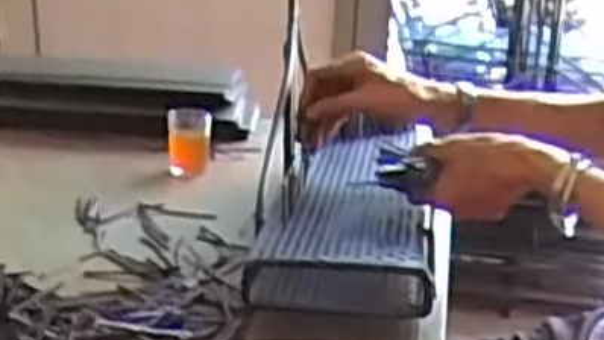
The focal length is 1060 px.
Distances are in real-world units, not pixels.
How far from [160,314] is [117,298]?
0.060 metres

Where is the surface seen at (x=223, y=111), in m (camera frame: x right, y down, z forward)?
(-0.120, -0.090, 1.628)

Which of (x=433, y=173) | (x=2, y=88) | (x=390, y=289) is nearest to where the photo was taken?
(x=390, y=289)

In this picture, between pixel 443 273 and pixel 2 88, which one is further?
pixel 2 88

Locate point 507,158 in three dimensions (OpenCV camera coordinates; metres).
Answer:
(0.176, -0.010, 0.938)

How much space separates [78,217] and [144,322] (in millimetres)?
329

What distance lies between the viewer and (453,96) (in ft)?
3.756

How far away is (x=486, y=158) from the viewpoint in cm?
96.4

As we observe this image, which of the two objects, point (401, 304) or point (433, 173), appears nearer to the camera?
point (401, 304)

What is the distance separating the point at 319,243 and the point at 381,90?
0.248 meters

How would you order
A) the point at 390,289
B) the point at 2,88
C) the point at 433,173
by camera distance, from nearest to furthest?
the point at 390,289 < the point at 433,173 < the point at 2,88

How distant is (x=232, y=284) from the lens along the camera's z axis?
3.370 feet

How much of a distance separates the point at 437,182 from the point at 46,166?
0.658 meters

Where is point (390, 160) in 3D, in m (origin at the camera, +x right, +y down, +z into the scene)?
(0.080, -0.009, 0.986)

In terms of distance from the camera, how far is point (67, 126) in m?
1.593

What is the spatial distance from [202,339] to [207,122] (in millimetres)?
593

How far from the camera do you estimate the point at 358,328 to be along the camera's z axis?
2.849 feet

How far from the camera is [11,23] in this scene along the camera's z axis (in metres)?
2.752

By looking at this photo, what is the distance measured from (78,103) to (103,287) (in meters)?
0.639

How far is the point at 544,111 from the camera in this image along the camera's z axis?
124.0cm

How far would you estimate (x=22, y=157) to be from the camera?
4.791 ft

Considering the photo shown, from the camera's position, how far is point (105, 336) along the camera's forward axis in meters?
0.876

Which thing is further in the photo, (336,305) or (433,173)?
(433,173)
